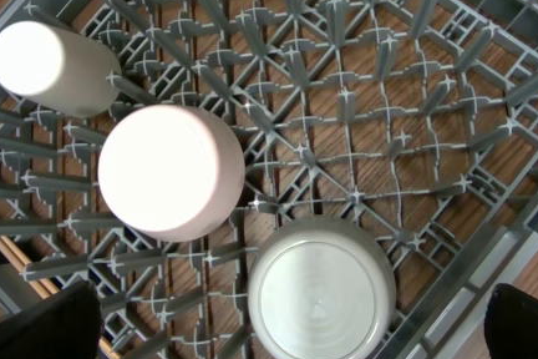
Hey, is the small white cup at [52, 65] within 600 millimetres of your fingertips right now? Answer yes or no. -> yes
